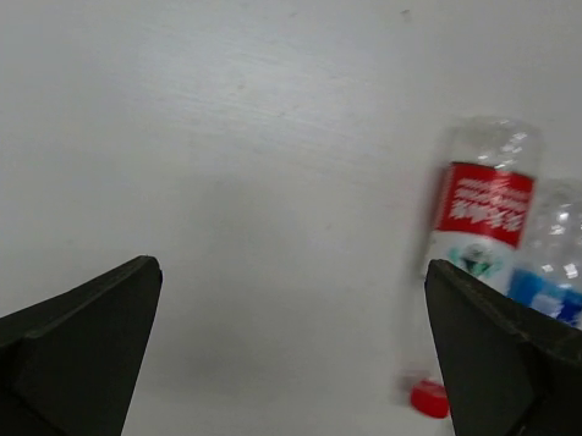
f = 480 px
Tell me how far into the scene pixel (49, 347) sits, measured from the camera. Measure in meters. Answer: ~0.089 m
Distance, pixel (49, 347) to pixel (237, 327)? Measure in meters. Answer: ~0.289 m
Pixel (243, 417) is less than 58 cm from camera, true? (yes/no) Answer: yes
